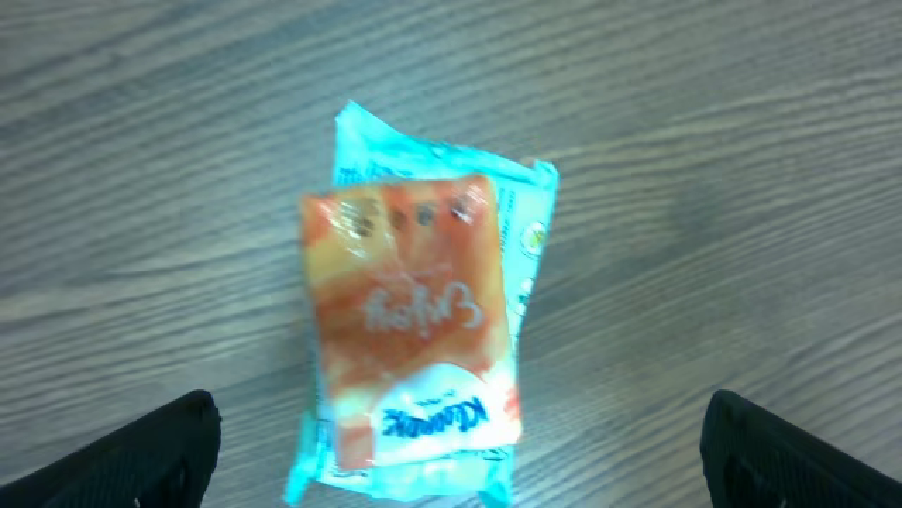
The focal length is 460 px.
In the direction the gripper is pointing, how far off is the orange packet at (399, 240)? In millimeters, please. 35 mm.
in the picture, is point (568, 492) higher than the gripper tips No.
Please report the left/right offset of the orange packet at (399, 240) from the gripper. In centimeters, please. 1.3 cm to the left.
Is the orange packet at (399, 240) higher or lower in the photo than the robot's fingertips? Higher.
